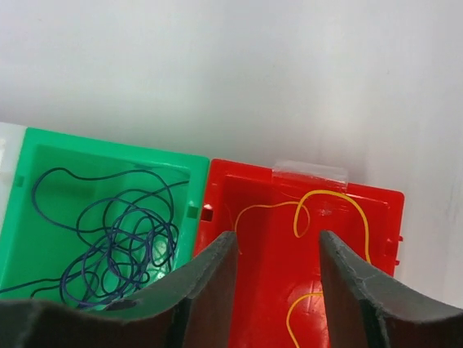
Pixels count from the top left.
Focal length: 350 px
Q: Project the fingertip-to-green tray @ (38, 249) vector onto the approach axis: how long is it?
A: Estimated 4.1cm.
Q: left or right to line up w/ the green tray @ (38, 249)?
A: Left, no doubt.
